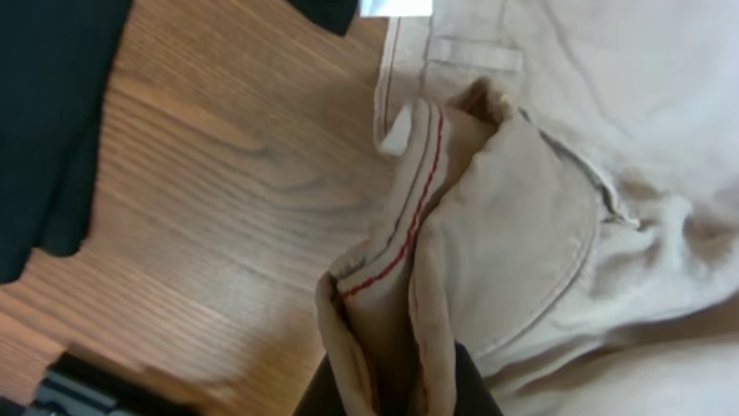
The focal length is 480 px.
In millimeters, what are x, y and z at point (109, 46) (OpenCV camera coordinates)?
(-151, -94, 288)

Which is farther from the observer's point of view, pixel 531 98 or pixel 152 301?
pixel 152 301

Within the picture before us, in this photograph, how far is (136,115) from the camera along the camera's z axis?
0.303 metres

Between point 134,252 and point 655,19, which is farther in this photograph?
point 134,252

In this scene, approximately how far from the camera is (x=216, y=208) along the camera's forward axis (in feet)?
1.042

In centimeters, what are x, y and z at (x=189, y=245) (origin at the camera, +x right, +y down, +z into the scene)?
(-11.7, 2.5, 32.6)

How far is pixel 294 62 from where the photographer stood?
11.34 inches

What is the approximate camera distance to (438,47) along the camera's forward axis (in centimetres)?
27.8

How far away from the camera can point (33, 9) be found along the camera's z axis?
0.280m

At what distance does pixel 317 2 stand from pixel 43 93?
6.70 inches

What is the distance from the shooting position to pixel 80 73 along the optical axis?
291mm

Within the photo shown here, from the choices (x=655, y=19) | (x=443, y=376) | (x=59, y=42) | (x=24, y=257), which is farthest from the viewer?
(x=24, y=257)

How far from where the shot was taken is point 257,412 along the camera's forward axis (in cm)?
36.1

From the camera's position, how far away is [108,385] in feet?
1.145

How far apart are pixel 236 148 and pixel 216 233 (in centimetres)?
5.9

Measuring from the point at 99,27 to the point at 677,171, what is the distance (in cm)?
35.5

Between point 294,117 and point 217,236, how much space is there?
0.095 meters

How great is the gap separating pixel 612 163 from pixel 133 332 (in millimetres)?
339

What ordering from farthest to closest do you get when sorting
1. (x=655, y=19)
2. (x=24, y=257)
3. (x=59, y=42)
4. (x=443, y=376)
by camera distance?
1. (x=24, y=257)
2. (x=59, y=42)
3. (x=655, y=19)
4. (x=443, y=376)

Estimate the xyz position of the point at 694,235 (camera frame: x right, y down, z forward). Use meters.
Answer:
(0.202, 0.017, 0.281)

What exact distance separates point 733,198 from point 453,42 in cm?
20.0

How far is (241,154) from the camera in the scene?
0.306m
